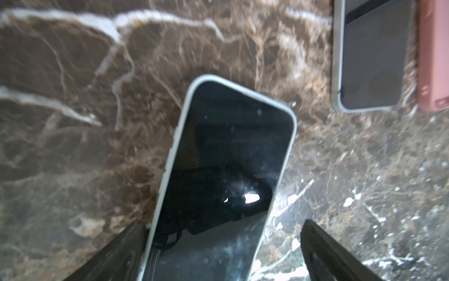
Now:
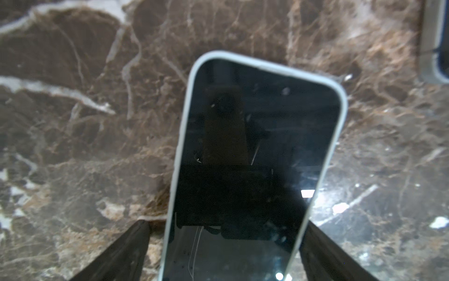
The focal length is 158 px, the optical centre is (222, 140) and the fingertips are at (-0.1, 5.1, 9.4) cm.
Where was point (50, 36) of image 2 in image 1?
[27, 42]
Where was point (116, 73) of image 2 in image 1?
[106, 86]
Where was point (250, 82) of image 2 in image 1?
[234, 103]
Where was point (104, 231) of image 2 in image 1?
[76, 252]
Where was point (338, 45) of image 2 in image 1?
[287, 81]
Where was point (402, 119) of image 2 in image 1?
[325, 133]
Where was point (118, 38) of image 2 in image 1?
[111, 54]
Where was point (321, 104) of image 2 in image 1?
[281, 122]
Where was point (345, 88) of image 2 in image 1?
[294, 112]
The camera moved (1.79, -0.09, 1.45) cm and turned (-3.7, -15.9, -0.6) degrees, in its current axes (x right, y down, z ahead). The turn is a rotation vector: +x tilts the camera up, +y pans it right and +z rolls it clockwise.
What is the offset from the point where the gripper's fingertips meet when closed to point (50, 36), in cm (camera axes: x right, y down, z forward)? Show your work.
Same point in image 1: (27, 42)
Lens distortion: small
Corrected for the turn = (27, 42) rotated by (3.7, 15.9, 0.6) degrees = (107, 51)
Disparity in x = 107 - 50 = 57 px
Pixels from centre = 107 - 222 = -115 px
Depth = (focal length × move right - pixels from centre × move ahead) / disparity = (158 × 1.79 - (-115) × 1.45) / 57 = (282.82 - (-166.75)) / 57 = 449.57 / 57 = 7.9 cm
Right of the camera ≈ -8.6 cm
Down from the camera ≈ -4.9 cm
From the fingertips = (right, down, depth) - fingertips = (-8.6, -4.9, 7.9) - (-0.1, 5.1, 9.4) = (-8.5, -10.0, -1.5) cm
Between the fingers? no
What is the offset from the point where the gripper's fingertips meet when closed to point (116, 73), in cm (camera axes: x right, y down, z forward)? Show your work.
Same point in image 1: (106, 86)
Lens distortion: small
Corrected for the turn = (106, 86) rotated by (3.7, 15.9, 0.6) degrees = (162, 82)
Disparity in x = 162 - 116 = 46 px
Pixels from centre = 162 - 222 = -60 px
Depth = (focal length × move right - pixels from centre × move ahead) / disparity = (158 × 1.79 - (-60) × 1.45) / 46 = (282.82 - (-87)) / 46 = 369.82 / 46 = 8.0 cm
Right of the camera ≈ -5.4 cm
Down from the camera ≈ -3.2 cm
From the fingertips = (right, down, depth) - fingertips = (-5.4, -3.2, 8.0) - (-0.1, 5.1, 9.4) = (-5.3, -8.3, -1.4) cm
Between the fingers? no
